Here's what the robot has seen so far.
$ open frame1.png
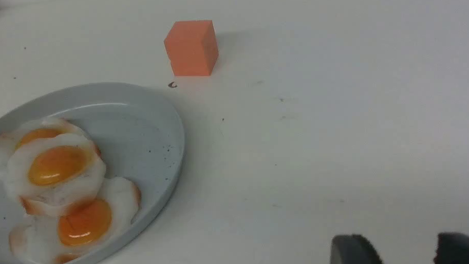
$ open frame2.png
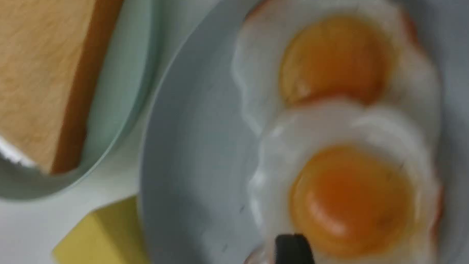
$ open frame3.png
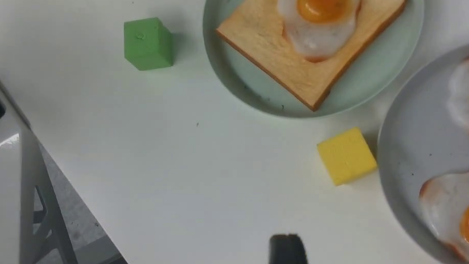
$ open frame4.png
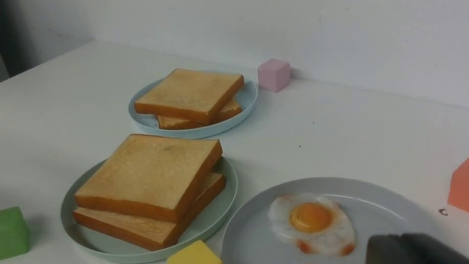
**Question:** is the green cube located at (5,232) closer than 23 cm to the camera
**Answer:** no

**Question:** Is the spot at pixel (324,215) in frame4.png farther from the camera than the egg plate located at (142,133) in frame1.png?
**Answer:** yes

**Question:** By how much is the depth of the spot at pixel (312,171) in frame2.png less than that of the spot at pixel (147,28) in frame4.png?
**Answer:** 70.0 cm

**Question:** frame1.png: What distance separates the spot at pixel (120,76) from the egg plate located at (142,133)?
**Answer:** 9.5 cm

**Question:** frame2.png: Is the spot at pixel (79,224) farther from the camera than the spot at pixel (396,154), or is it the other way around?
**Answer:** the spot at pixel (79,224)

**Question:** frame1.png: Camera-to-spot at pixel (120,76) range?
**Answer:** 43.6 cm

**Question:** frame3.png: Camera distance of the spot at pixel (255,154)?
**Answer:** 41.6 cm

